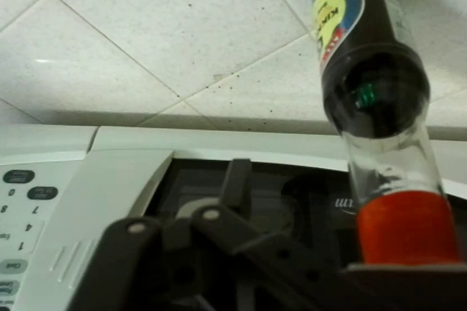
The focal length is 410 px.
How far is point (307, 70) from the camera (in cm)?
29.2
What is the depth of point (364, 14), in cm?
19.0
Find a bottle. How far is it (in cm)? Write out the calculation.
Location: (375, 83)
Endpoints: (330, 122), (428, 104)
Size in the image = √((428 - 330)² + (122 - 104)²) = 100 px
Real size ≈ 4.1 cm
Depth = focal length · real size / size in the image = 410 · 4.1 / 100 = 16.8 cm
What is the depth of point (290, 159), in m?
0.294
